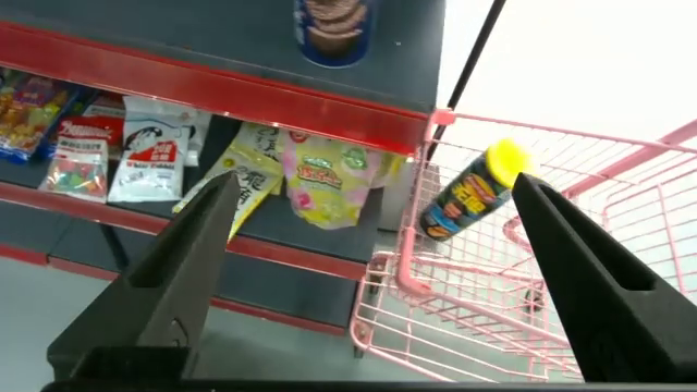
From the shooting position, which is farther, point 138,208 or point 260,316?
point 260,316

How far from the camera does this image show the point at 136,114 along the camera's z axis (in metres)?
0.710

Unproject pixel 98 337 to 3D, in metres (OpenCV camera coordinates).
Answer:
(-0.044, 0.025, 0.064)

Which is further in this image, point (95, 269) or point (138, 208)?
point (95, 269)

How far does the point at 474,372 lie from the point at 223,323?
2.504ft

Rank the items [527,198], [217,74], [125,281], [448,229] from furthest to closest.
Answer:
1. [448,229]
2. [217,74]
3. [527,198]
4. [125,281]

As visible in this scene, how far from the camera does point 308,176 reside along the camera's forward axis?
0.598m

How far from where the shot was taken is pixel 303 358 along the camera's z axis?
104.0 cm

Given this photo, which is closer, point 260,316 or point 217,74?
point 217,74

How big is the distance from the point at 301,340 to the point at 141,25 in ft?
3.110

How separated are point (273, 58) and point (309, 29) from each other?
42 mm

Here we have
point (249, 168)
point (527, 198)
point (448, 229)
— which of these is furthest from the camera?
point (249, 168)

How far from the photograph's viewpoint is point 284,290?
1014mm

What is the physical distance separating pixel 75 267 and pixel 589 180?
1315 mm

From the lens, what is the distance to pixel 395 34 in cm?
33.0

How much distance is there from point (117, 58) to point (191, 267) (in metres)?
0.297

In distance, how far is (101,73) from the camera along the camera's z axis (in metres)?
0.310

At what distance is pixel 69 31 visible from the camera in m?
0.300

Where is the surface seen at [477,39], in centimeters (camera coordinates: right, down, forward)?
(27.3, -32.6, 74.0)

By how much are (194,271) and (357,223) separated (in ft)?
2.005

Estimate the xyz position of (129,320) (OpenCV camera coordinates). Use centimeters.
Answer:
(-4.1, 2.3, 6.7)

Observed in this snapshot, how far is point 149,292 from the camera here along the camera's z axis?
7.3 centimetres

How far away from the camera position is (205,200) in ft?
0.323
